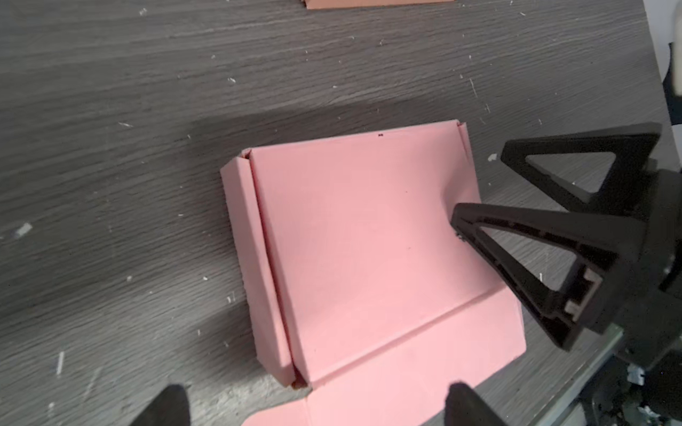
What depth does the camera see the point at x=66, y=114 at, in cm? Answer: 15.6 cm
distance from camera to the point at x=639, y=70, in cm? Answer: 47.6 cm
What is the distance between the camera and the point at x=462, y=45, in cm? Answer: 30.5 cm
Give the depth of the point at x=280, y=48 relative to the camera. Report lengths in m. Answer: 0.216 m
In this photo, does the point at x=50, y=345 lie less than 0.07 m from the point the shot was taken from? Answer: nope
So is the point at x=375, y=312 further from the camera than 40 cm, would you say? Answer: nope
